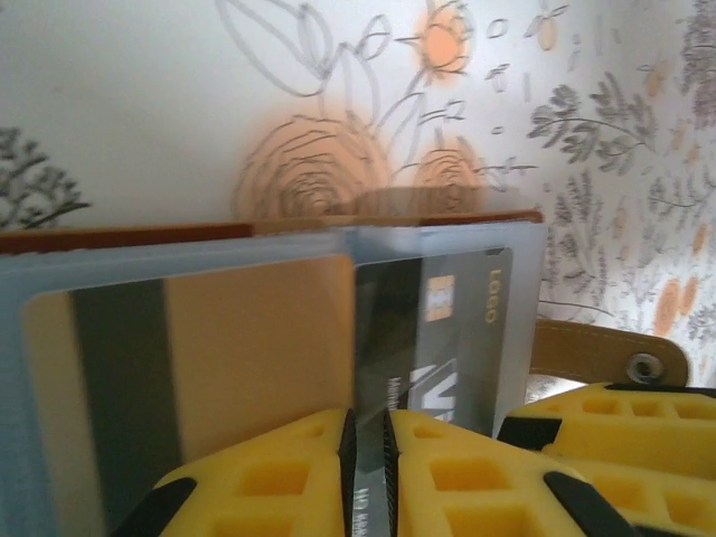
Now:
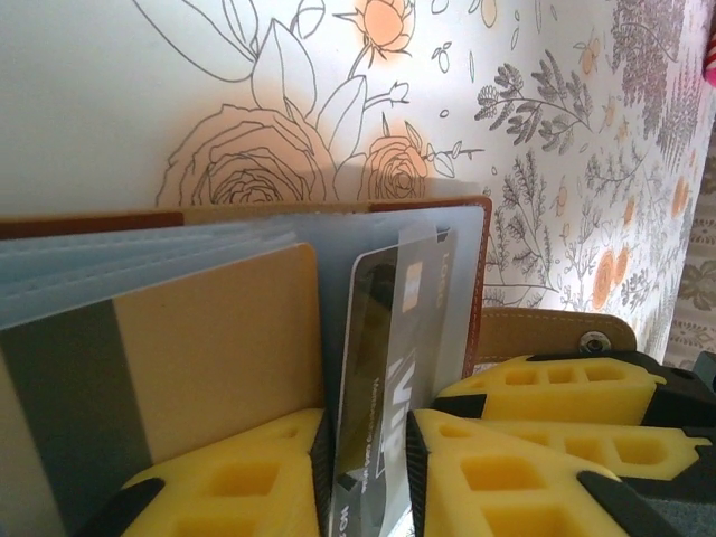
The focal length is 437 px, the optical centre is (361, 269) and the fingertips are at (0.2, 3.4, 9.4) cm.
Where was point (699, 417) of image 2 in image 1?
out of view
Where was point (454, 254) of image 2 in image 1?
[511, 271]
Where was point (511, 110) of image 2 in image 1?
[567, 129]
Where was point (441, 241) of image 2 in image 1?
[490, 256]
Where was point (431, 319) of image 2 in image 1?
[478, 333]
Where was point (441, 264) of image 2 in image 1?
[488, 280]
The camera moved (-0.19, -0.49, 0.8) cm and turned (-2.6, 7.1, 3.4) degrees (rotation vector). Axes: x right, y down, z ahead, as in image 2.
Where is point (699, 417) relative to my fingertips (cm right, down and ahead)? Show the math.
Match in image 1: out of view, so can't triangulate
Depth by eye ≈ 11.5 cm
Right of the camera = (x - centre x) * depth / focal length = (699 - 361) * 11.5 / 437 = 8.9 cm
Down from the camera = (y - centre y) * depth / focal length = (417 - 269) * 11.5 / 437 = 3.9 cm
Offset = (right, down, depth) - fingertips = (8.9, 3.9, 11.5) - (0.2, 3.4, 9.4) = (8.7, 0.5, 2.1) cm
Between the fingers? no
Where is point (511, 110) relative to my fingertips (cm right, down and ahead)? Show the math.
Match in image 1: (567, 129)
Lens distortion: small
Without the rotation = (567, 129) rotated by (2.6, -7.1, -3.4) degrees = (498, 104)
Shift in x = 498 - 511 = -13 px
Pixels from centre = 498 - 361 = 137 px
Depth = (focal length * move right - pixels from centre * move ahead) / shift = (437 * (-0.19) - 137 * 0.8) / (-13) = (-83.03 - 109.6) / (-13) = -192.63 / (-13) = 14.8 cm
Right of the camera = (x - centre x) * depth / focal length = (511 - 361) * 14.8 / 437 = 5.1 cm
Down from the camera = (y - centre y) * depth / focal length = (110 - 269) * 14.8 / 437 = -5.4 cm
Offset = (right, down, depth) - fingertips = (5.1, -5.4, 14.8) - (0.2, 3.4, 9.4) = (4.9, -8.8, 5.4) cm
Between the fingers? no
